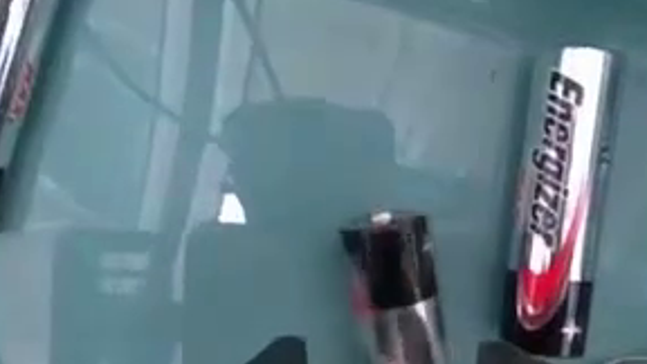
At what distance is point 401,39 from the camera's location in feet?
0.40

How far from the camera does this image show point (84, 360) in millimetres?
122

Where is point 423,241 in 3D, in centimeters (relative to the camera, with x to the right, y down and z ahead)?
(1.6, 1.0, 11.7)

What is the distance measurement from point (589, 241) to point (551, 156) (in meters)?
0.01

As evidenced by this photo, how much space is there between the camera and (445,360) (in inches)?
4.75

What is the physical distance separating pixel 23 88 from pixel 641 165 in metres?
0.10

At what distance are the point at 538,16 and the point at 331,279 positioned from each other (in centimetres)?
5.5

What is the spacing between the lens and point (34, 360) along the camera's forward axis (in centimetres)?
12.2

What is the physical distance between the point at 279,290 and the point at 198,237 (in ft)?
0.05

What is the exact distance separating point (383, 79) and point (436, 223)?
0.03 m

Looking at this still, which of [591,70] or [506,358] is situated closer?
[506,358]

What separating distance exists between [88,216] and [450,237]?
0.06m

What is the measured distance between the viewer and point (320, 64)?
0.12 metres

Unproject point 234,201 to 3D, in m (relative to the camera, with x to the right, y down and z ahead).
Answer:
(-0.015, 0.003, 0.122)

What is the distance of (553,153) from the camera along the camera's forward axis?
0.12 metres

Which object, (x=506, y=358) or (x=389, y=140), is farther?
(x=389, y=140)

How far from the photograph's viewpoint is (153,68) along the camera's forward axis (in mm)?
121

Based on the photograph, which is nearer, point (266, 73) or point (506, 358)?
point (506, 358)

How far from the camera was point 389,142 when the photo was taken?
0.12m

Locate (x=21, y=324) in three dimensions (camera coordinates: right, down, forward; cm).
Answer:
(-5.1, 2.4, 12.2)

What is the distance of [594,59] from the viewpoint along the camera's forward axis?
0.11 metres
